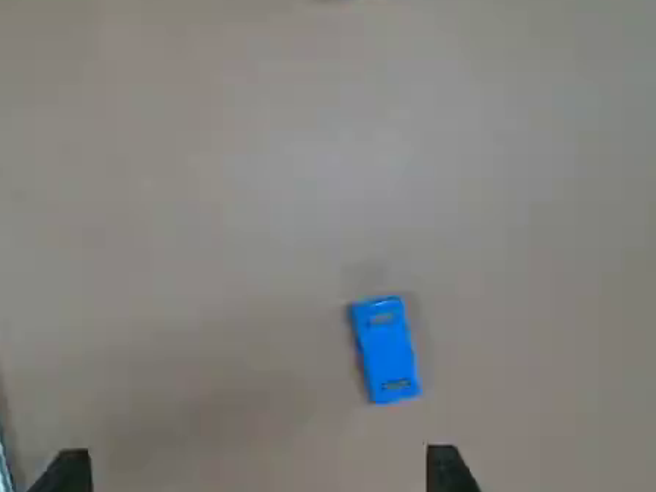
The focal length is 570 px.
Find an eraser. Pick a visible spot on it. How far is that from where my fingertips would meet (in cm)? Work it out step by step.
Where the fingertips would meet: pixel (264, 450), depth ≈ 15.6 cm
Eraser: pixel (383, 350), depth ≈ 59.5 cm
Ahead = object depth - fingertip depth = 59.5 - 15.6 = 43.9 cm
Right of the fingertips ≈ 10.1 cm
Down from the fingertips ≈ 4.9 cm
Distance = √(ahead² + right² + down²) = √(43.9² + 10.1² + 4.9²) = 45.3 cm
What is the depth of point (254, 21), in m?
0.612
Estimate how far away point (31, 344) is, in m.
0.620
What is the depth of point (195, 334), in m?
0.623
